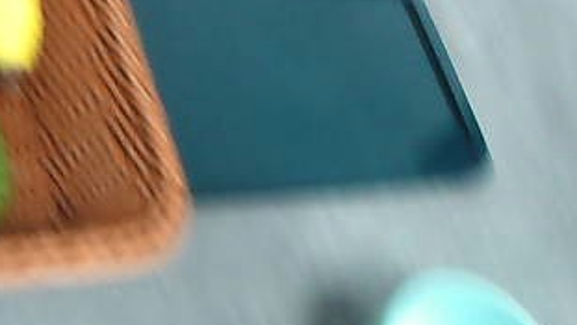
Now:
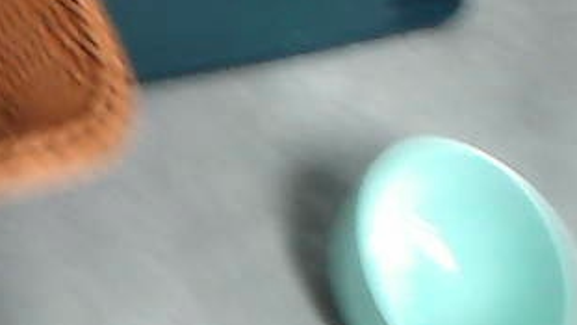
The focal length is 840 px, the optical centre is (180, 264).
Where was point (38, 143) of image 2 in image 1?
[96, 237]
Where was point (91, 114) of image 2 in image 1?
[147, 217]
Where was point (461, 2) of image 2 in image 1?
[483, 162]
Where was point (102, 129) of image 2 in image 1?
[156, 231]
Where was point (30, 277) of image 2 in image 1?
out of view
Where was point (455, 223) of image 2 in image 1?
out of view
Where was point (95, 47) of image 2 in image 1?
[157, 160]
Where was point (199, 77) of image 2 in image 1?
[238, 200]
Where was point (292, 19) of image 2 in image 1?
[326, 159]
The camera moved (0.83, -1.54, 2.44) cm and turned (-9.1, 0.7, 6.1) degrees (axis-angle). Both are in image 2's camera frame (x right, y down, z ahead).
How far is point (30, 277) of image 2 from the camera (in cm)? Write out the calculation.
In image 1: out of view, so can't triangulate
Depth by eye ≈ 35.0 cm
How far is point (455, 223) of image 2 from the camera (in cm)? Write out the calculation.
In image 1: out of view, so can't triangulate
Depth by eye ≈ 43.7 cm
